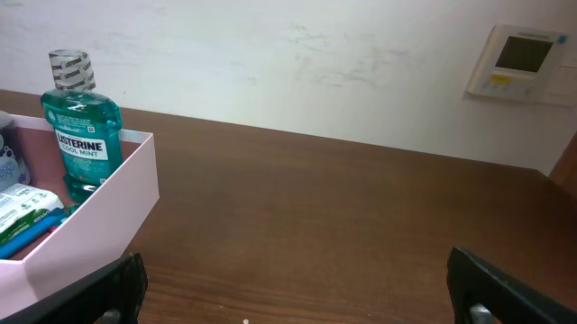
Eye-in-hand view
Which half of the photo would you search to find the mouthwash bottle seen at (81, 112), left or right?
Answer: left
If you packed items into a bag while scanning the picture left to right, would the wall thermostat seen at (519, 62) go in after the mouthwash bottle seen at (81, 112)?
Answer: yes
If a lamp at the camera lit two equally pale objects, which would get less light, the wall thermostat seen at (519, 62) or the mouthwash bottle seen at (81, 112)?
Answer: the wall thermostat
